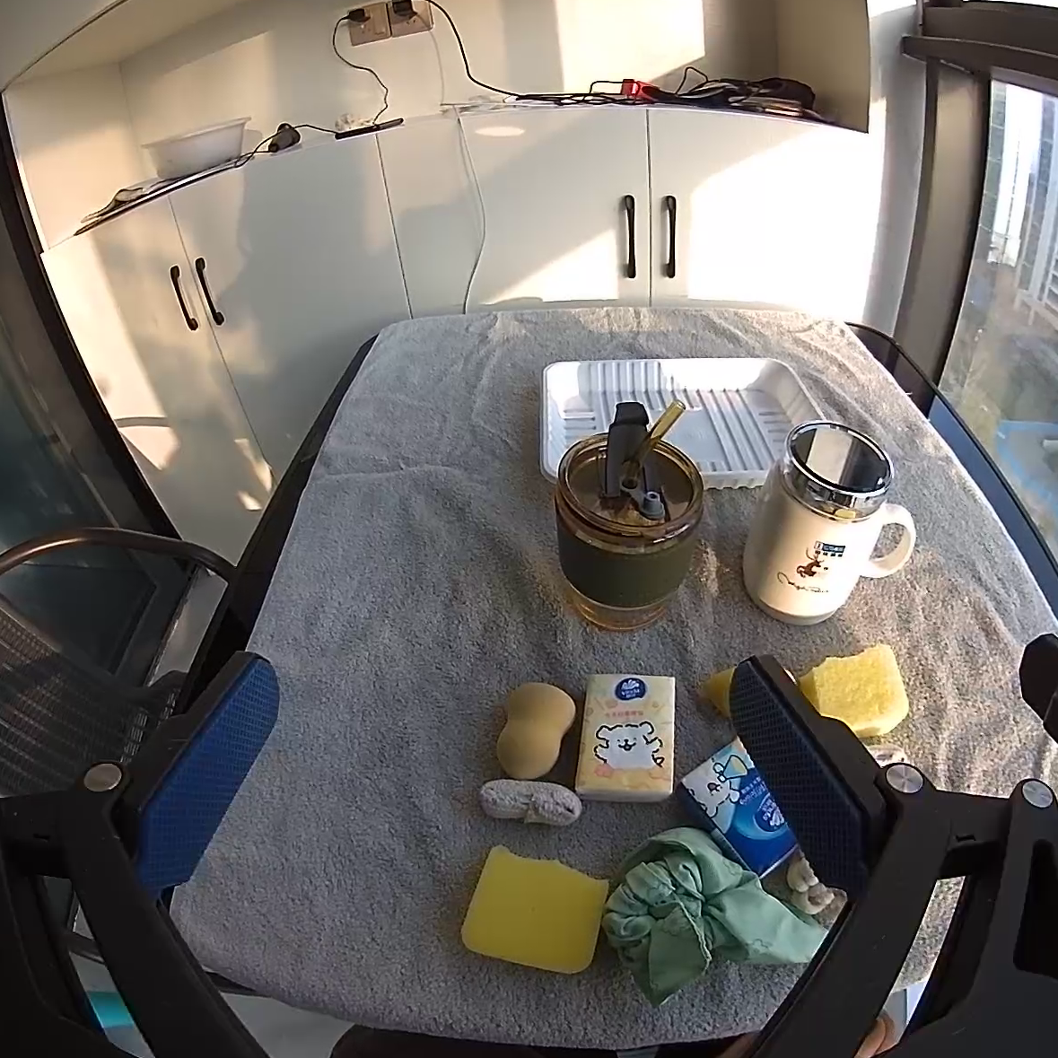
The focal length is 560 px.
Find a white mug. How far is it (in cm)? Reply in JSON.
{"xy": [823, 510], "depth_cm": 28.7}
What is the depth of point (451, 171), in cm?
68.5
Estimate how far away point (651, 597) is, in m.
0.322
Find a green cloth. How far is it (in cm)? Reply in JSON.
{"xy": [684, 907], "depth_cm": 18.9}
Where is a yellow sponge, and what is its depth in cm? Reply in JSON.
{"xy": [534, 911], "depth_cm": 21.8}
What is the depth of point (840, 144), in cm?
58.0
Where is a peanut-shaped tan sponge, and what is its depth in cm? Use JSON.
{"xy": [539, 708], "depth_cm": 29.3}
